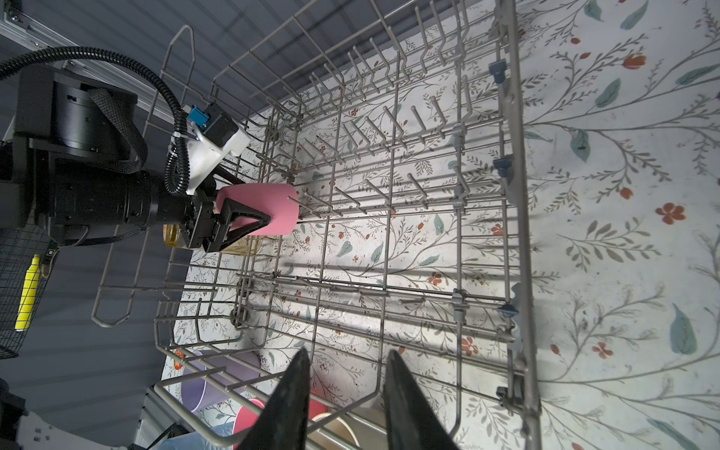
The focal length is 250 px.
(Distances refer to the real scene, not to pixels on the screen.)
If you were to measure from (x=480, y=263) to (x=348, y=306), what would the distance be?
19.2cm

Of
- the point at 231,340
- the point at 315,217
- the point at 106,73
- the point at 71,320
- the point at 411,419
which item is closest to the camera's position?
the point at 411,419

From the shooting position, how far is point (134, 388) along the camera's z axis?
67.1 cm

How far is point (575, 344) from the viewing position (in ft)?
0.752

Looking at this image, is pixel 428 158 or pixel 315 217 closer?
pixel 428 158

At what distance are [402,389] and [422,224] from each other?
287mm

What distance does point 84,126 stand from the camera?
0.210 meters

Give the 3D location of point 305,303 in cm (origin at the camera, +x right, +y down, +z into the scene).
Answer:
(-7.0, 13.6, 43.2)

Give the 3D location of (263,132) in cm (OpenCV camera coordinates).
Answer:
(-21.9, -21.3, 66.5)

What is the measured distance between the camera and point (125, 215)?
0.253 meters

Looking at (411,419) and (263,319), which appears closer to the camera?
(411,419)

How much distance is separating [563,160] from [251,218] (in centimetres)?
37.1

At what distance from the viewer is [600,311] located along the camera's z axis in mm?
225

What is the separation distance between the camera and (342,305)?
0.388 m

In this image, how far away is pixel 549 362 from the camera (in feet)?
0.777

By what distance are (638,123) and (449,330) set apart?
10.50 inches

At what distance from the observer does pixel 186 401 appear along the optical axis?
1.287ft
